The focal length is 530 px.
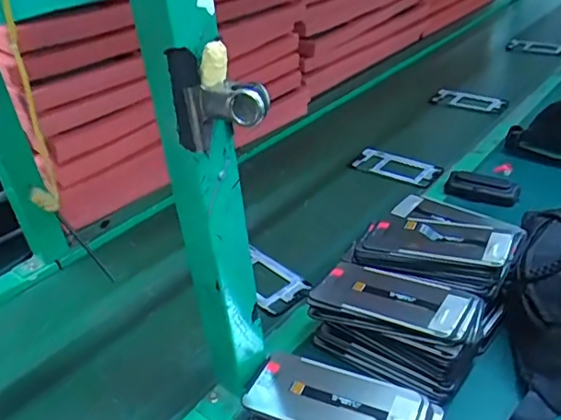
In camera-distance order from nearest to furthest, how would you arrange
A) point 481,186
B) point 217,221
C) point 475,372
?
point 217,221, point 475,372, point 481,186

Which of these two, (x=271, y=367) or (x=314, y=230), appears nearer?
(x=271, y=367)

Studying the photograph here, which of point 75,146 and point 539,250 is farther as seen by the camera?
point 75,146

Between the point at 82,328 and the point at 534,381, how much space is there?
0.522 meters

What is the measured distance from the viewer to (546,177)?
865mm

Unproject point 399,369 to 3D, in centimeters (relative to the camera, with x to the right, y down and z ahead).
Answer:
(12.3, 16.5, 54.3)

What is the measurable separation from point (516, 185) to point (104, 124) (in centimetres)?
63.3

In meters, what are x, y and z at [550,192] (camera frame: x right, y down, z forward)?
(0.428, -0.029, 0.835)

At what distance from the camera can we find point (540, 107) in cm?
130.1

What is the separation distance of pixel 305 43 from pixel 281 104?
0.466ft

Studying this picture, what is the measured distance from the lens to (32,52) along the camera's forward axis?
664 mm

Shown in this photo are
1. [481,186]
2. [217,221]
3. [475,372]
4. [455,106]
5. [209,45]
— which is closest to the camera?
[209,45]

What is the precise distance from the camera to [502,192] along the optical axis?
825 mm

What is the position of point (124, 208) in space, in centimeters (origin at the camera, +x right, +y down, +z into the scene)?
(-25.1, -0.2, 84.5)

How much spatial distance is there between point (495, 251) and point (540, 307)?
7.0 cm

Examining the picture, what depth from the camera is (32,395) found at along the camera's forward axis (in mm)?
610

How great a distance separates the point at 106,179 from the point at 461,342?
56.1 cm

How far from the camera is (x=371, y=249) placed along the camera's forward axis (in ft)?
2.006

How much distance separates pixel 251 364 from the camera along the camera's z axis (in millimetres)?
538

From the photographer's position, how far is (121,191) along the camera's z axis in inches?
32.22

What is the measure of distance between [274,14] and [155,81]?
0.732 m

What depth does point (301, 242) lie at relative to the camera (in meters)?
0.873
